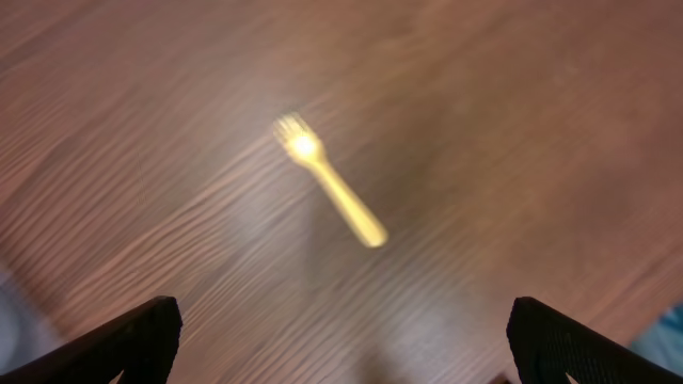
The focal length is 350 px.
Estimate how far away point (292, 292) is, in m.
0.36
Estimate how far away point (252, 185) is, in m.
0.35
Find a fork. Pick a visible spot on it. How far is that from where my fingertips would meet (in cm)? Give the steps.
Where the fingertips would meet: at (337, 317), depth ≈ 9.5 cm
Fork: at (295, 134), depth ≈ 34.8 cm
Forward = object depth - fingertip depth = 34.8 - 9.5 = 25.3 cm
Right of the fingertips ≈ -4.3 cm
Down from the fingertips ≈ -9.1 cm
Distance = sqrt(forward^2 + right^2 + down^2) = sqrt(25.3^2 + (-4.3)^2 + (-9.1)^2) = 27.2 cm
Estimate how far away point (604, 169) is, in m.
0.37
